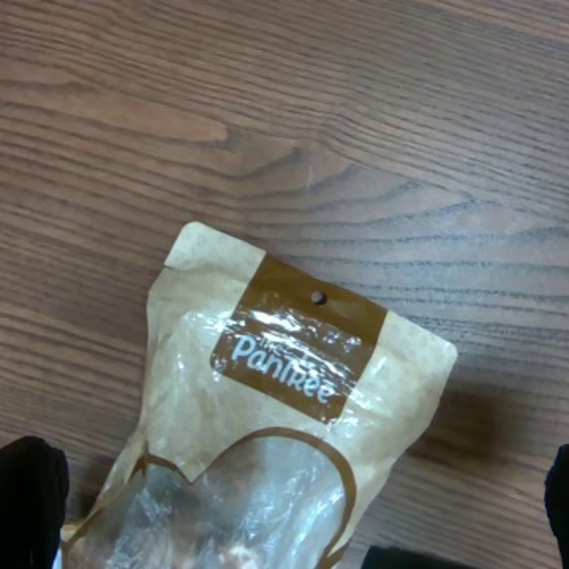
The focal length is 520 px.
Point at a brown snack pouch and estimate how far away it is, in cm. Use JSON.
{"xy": [296, 378], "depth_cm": 25.1}
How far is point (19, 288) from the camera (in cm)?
26.8
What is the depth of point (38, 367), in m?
0.269
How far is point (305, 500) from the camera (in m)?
0.251
